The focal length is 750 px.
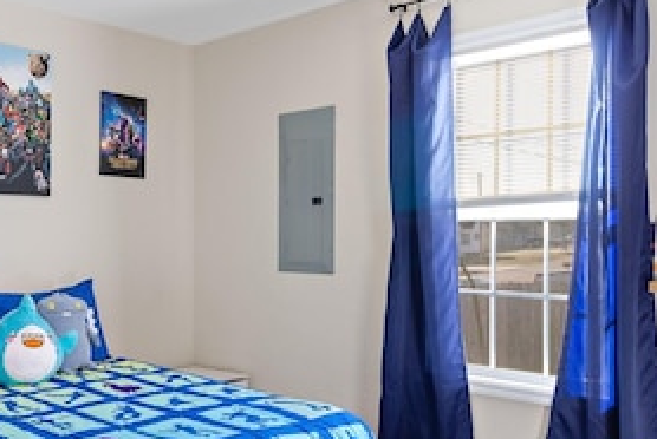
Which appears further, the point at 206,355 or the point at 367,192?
the point at 206,355

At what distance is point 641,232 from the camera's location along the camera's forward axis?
301cm

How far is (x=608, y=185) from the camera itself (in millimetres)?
3080

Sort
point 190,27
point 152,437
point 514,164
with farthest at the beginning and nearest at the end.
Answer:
point 190,27 > point 514,164 > point 152,437

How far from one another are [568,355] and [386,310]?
848 millimetres

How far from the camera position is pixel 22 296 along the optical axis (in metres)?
3.41

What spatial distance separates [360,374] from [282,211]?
3.28ft

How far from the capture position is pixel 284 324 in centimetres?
420

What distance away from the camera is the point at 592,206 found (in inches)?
123

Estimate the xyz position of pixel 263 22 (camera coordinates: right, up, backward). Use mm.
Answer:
(-391, 1115, -4351)

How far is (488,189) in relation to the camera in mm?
3636

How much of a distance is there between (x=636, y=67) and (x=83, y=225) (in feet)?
8.97

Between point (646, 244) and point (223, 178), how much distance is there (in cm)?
236

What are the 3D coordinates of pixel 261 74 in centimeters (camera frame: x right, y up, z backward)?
(-41, 83, -437)

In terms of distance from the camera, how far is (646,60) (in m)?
3.06

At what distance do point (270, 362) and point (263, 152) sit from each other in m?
1.20

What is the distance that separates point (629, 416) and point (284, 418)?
52.7 inches

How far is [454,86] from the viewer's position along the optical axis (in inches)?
147

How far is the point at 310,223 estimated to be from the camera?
162 inches

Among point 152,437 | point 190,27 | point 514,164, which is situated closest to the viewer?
point 152,437

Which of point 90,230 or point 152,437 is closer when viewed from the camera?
point 152,437

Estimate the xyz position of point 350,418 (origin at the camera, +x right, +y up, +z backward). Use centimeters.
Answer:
(7, -68, -259)
